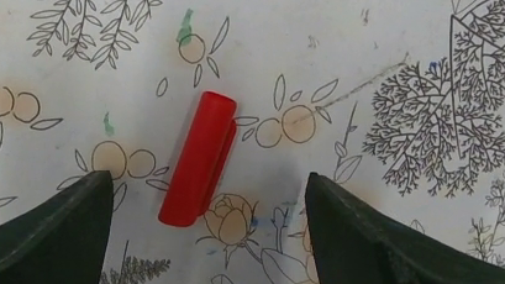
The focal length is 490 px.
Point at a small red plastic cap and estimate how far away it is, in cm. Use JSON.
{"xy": [211, 136], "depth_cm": 14.4}
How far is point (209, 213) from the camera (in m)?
0.160
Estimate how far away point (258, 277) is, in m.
0.169
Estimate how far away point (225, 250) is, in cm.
16.5
